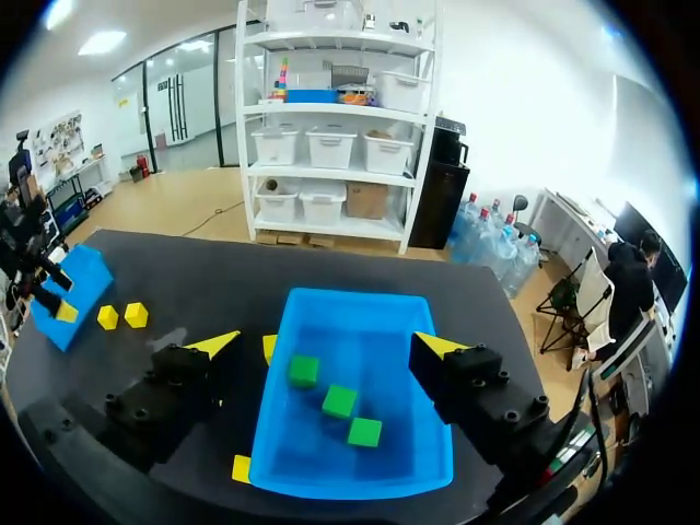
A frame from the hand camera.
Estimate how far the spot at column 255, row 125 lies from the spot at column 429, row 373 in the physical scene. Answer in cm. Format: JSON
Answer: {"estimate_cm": 318.5}
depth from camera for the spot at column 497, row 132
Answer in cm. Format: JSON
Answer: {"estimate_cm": 131.4}
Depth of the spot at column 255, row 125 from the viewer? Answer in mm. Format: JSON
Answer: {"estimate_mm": 2527}
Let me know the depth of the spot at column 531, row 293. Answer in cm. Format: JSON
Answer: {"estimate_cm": 142.3}
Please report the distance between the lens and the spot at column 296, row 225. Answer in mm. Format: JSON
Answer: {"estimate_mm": 1591}
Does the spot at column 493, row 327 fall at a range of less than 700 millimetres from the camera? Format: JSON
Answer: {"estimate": true}
